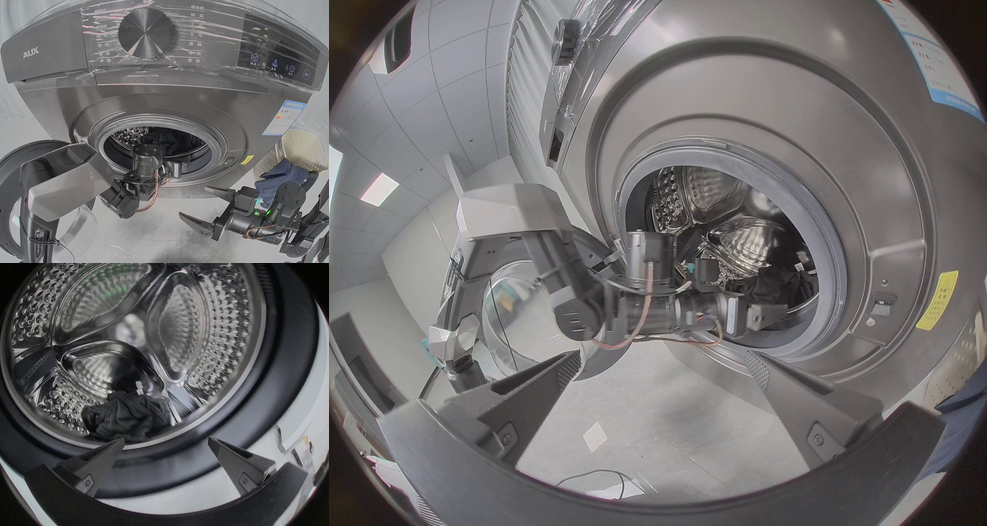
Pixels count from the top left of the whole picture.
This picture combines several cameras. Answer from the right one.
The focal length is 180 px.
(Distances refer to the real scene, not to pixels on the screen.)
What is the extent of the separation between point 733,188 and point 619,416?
816mm

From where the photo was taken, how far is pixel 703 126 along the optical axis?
0.110 metres

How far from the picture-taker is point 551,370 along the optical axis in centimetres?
6.6

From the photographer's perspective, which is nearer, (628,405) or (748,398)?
(748,398)

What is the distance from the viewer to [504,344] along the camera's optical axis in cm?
34.7

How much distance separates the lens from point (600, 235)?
0.381 meters

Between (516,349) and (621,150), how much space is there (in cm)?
51.8

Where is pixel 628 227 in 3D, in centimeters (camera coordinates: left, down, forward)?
(5.0, -5.6, 28.6)

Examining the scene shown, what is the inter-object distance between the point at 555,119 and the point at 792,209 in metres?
0.314

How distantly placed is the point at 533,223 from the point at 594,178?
13.6cm

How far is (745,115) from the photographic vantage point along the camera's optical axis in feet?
0.284

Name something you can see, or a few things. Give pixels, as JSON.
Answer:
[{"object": "thin cable", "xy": [601, 471]}, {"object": "white scrap", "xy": [596, 437]}, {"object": "light panel", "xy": [378, 189]}]

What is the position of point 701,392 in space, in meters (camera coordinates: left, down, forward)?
(-0.138, 0.422, 0.490)

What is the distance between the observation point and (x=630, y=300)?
0.630 feet

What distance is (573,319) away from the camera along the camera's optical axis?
0.179 metres

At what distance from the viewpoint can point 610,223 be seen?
12.92 inches

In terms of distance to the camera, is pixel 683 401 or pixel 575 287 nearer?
pixel 575 287

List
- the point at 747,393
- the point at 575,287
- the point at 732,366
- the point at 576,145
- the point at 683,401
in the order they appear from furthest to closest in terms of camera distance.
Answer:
the point at 683,401
the point at 747,393
the point at 732,366
the point at 576,145
the point at 575,287
